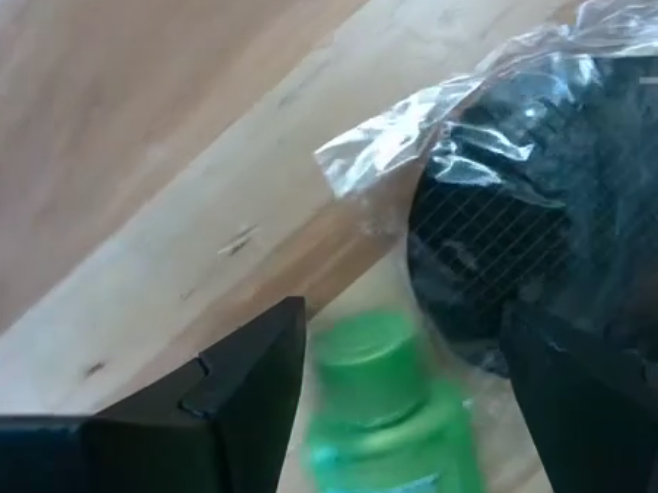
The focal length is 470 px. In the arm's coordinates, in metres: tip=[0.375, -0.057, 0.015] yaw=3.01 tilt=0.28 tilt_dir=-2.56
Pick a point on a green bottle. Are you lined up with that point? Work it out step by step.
Green bottle: pixel (393, 414)
Going straight down, the gripper lands at: (404, 327)
Error right in the image ≈ -0.006 m
Error up in the image ≈ -0.015 m
Image right, in the arm's axes = (cos(yaw), sin(yaw)) = (cos(3.01), sin(3.01)) = (-0.991, 0.131)
Image up, in the arm's axes = (-sin(yaw), cos(yaw)) = (-0.131, -0.991)
Move = error right * image right + error up * image up = -0.006 * (-0.991, 0.131) + (-0.015) * (-0.131, -0.991) = (0.008, 0.014) m
Goal = tip + move = (0.375, -0.057) + (0.008, 0.014) = (0.383, -0.043) m
Length of the move = sqrt(0.008^2 + 0.014^2) = 0.016 m
Lined up (within 0.02 m)? 0.016 < 0.02, so yes
